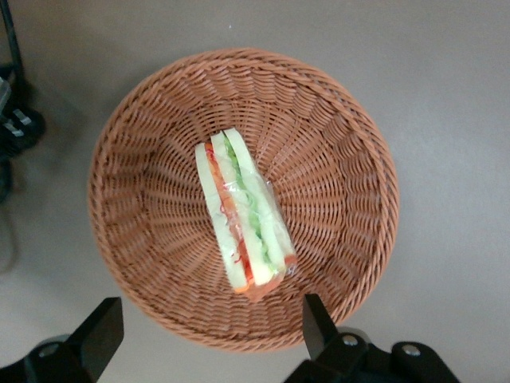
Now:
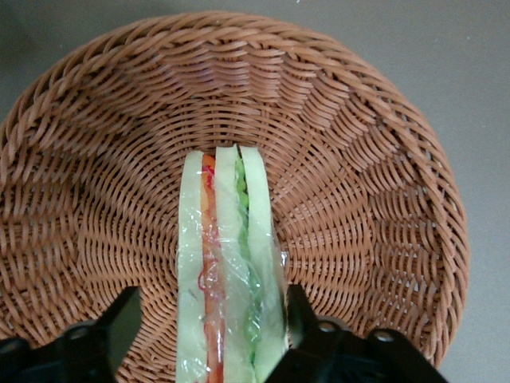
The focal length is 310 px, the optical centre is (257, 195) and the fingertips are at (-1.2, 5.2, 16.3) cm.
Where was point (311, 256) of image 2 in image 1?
[303, 203]
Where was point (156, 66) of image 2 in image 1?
[159, 102]
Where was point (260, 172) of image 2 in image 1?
[240, 142]
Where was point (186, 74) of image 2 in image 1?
[178, 100]
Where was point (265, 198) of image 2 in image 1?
[247, 155]
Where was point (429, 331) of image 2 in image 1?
[375, 247]
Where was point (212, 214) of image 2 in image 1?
[218, 174]
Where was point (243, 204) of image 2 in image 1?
[234, 162]
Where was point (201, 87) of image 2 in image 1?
[190, 104]
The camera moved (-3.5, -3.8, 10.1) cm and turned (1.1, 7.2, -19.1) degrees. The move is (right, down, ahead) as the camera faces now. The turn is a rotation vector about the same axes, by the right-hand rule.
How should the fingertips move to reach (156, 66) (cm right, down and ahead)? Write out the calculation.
Same point in image 1: (159, 102)
Lens distortion: small
Corrected for the turn = (159, 102) rotated by (-1.1, -7.2, 19.1) degrees = (153, 70)
Shift in y = 70 - 66 = 4 px, too small to triangulate
Estimated depth ≈ 17.2 cm
Right of the camera = (x - centre x) * depth / focal length = (156 - 257) * 17.2 / 310 = -5.6 cm
Down from the camera = (y - centre y) * depth / focal length = (66 - 195) * 17.2 / 310 = -7.2 cm
From the fingertips = (right, down, depth) - fingertips = (-5.6, -7.2, 17.2) - (-1.2, 5.2, 16.3) = (-4.4, -12.4, 0.9) cm
Would closing now pinch that exact spot? no
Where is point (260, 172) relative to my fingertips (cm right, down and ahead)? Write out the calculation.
Same point in image 1: (240, 142)
Lens distortion: small
Corrected for the turn = (240, 142) rotated by (-1.1, -7.2, 19.1) degrees = (219, 138)
Shift in x = 219 - 260 = -41 px
Pixels from centre = 219 - 257 = -38 px
Depth = (focal length * move right - pixels from centre * move ahead) / shift = (310 * (-3.5) - (-38) * 10.1) / (-41) = (-1085 - (-383.8)) / (-41) = -701.2 / (-41) = 17.1 cm
Right of the camera = (x - centre x) * depth / focal length = (260 - 257) * 17.1 / 310 = 0.2 cm
Down from the camera = (y - centre y) * depth / focal length = (172 - 195) * 17.1 / 310 = -1.3 cm
From the fingertips = (right, down, depth) - fingertips = (0.2, -1.3, 17.1) - (-1.2, 5.2, 16.3) = (1.4, -6.5, 0.8) cm
Would closing now pinch that exact spot? no
